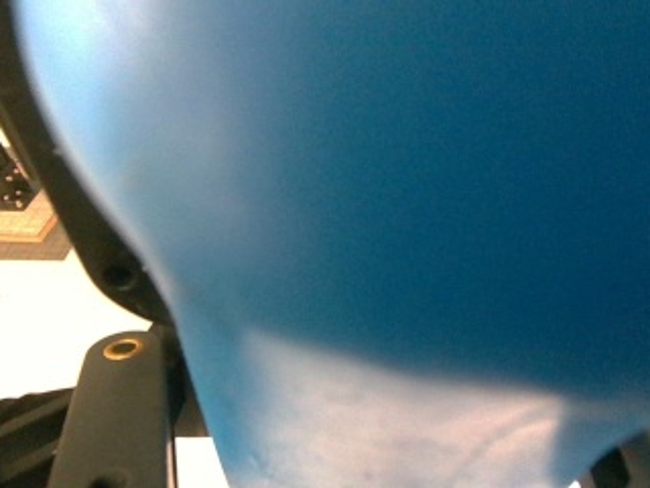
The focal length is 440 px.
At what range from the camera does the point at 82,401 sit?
66mm

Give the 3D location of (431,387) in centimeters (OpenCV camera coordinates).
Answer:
(1.5, 2.0, 6.1)

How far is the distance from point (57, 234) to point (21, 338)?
0.41 metres

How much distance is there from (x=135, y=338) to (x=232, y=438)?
25mm

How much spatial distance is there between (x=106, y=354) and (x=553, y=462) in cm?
7.4

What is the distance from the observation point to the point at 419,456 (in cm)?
7.0

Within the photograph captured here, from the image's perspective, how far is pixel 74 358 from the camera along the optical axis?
107.0cm

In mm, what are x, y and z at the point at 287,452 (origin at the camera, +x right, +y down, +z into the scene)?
(-6, 35, 74)

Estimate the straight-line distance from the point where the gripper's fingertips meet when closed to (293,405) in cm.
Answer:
5.0

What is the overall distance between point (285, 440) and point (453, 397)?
2.9 cm

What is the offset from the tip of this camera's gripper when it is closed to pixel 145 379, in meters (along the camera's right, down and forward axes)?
(-0.034, 0.016, -0.041)

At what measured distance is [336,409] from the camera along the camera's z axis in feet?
0.22

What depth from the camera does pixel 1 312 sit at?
1182mm

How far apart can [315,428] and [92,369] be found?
0.126ft

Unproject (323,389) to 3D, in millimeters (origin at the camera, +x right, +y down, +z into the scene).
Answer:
(0, 21, 64)

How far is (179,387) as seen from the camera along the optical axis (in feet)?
0.25

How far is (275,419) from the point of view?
2.78 inches

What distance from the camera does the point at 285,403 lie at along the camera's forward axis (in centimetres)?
6.8

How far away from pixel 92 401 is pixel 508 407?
6.1cm

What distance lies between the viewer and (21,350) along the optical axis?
3.569ft
